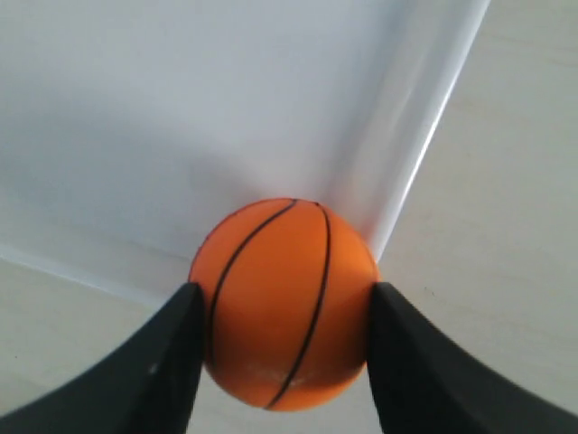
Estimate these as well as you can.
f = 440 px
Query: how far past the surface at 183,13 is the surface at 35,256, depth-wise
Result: 2.9 cm
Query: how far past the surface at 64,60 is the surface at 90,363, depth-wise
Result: 3.4 cm
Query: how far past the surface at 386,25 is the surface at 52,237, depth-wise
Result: 3.0 cm
